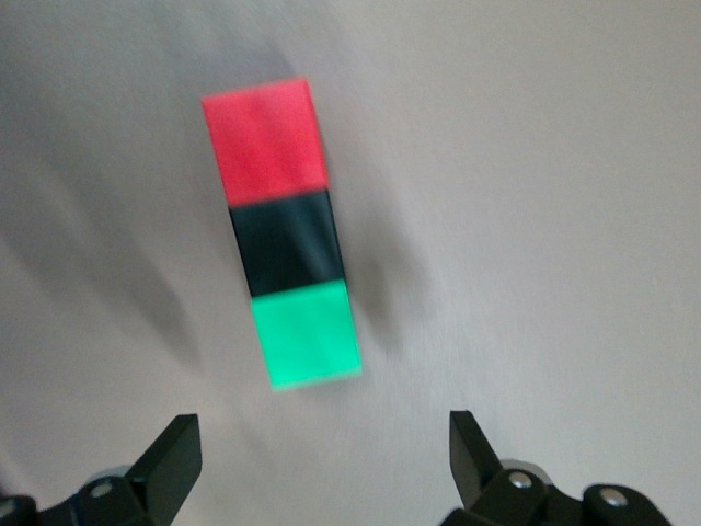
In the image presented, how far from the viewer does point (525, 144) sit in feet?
0.607

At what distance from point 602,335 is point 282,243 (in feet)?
0.544

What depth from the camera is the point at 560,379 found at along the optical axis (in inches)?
8.32

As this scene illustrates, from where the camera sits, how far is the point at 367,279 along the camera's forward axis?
0.193 meters

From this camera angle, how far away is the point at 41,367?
0.190m

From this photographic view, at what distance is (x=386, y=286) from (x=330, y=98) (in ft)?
0.278

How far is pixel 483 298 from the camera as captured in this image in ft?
0.653

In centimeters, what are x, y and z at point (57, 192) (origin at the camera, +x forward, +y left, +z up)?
(17.5, 12.3, 3.0)

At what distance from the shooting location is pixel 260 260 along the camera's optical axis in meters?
0.146

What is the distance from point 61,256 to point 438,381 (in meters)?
0.179

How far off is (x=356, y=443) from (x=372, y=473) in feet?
0.066

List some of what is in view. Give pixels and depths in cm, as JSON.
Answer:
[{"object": "counter", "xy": [526, 197], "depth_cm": 19.0}, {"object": "black cube", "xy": [287, 242], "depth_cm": 14.5}]

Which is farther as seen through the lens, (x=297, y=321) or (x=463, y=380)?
(x=463, y=380)

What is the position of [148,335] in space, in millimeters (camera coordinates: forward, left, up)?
(190, 92, -32)

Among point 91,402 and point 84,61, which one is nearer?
point 84,61

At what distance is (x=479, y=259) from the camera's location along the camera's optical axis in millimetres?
195

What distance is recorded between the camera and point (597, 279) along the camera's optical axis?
201 mm

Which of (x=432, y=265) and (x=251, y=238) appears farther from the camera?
(x=432, y=265)
